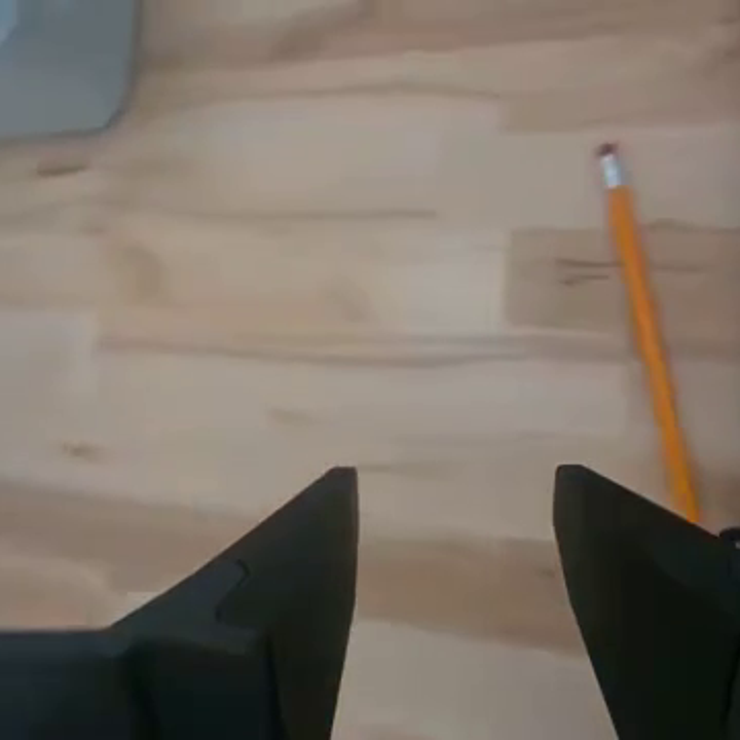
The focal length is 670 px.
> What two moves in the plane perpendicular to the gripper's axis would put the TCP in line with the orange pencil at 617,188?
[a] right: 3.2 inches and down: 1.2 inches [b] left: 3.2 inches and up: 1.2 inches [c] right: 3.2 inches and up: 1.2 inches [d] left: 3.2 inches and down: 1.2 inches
c
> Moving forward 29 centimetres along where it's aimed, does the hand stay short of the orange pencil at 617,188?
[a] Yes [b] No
b
